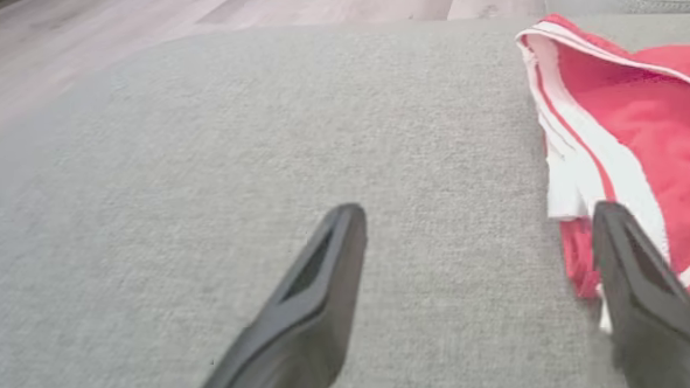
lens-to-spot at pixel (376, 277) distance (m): 0.214
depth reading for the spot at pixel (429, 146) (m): 0.273
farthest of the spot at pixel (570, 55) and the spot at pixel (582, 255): spot at pixel (570, 55)
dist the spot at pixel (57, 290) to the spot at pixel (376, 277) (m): 0.125
